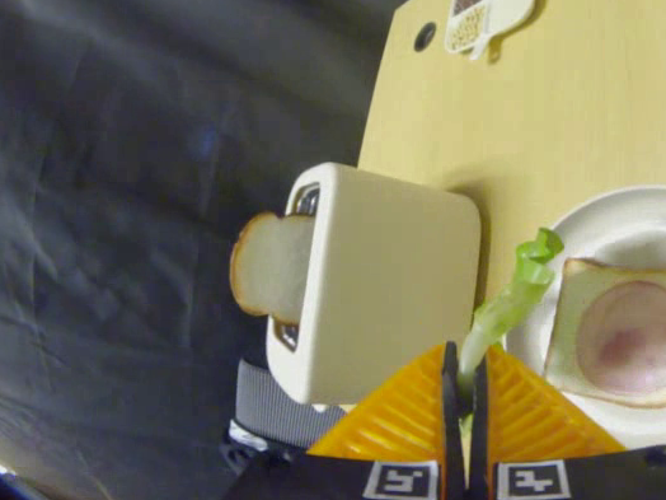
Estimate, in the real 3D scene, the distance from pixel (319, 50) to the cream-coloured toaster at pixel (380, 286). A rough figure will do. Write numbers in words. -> sixty-nine centimetres
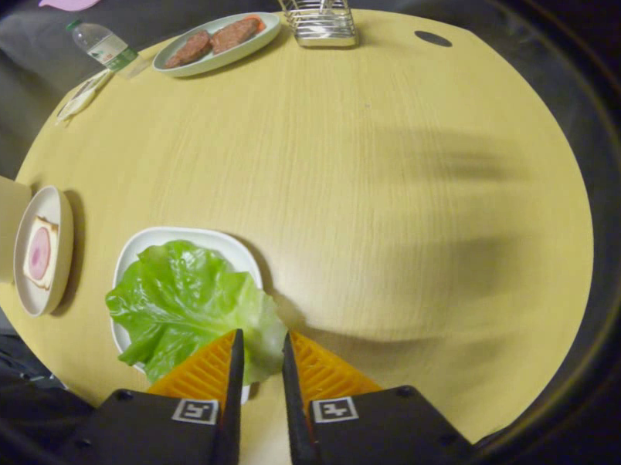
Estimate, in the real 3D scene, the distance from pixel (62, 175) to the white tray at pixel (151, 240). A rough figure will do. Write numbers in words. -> thirty-one centimetres
